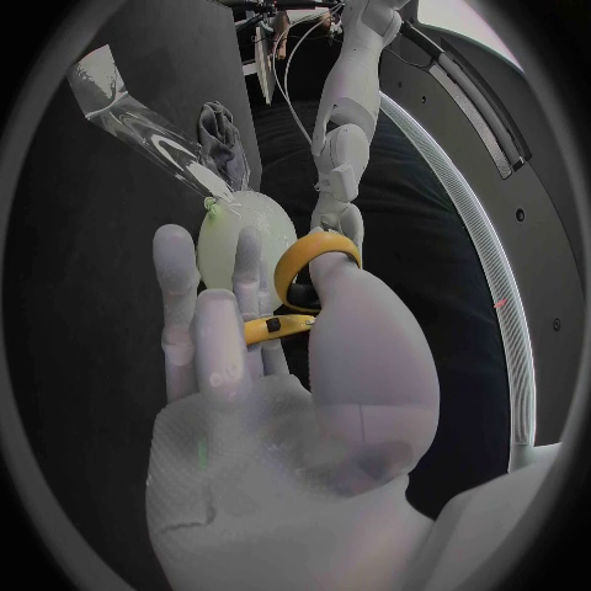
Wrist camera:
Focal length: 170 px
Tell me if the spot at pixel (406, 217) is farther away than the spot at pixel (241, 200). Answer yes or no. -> yes
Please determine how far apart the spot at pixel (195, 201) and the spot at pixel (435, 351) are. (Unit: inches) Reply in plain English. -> It comes to 44 inches.
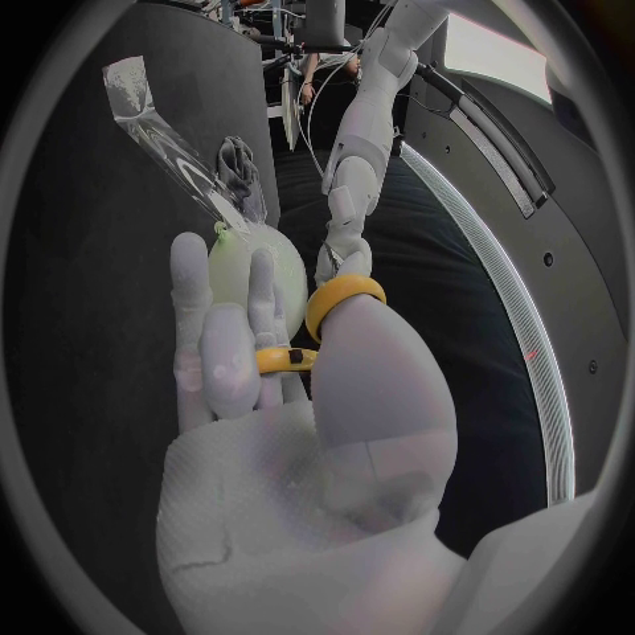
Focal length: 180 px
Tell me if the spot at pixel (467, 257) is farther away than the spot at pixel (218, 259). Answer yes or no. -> yes
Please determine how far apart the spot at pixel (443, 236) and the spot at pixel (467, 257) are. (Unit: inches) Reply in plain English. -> It comes to 10 inches.
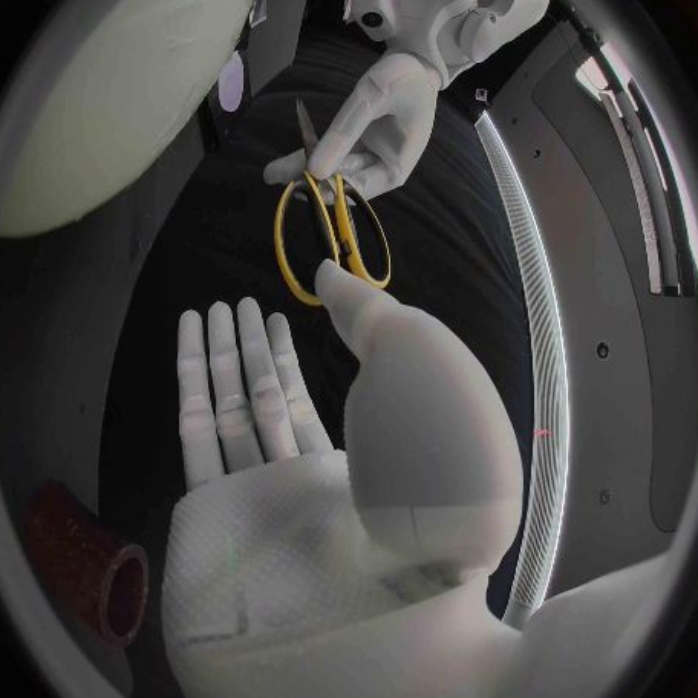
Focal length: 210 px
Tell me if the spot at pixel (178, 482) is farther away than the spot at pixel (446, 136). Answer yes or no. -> no
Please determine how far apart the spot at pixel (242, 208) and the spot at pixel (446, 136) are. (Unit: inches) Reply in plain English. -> It comes to 68 inches.
